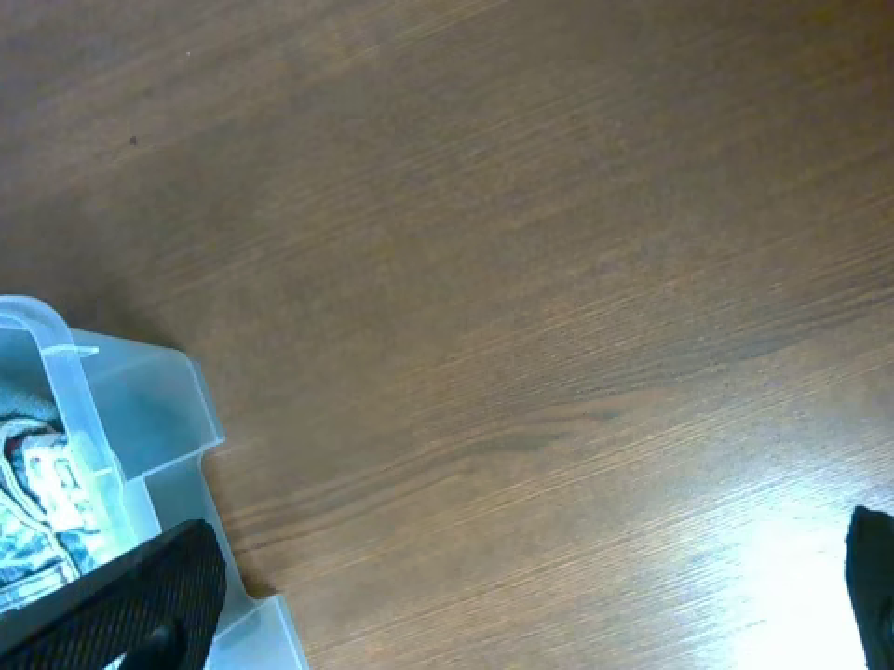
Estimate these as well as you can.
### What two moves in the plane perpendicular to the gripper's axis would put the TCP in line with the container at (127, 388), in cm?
left: 19.0, down: 7.7

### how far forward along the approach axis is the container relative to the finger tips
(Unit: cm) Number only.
18.6

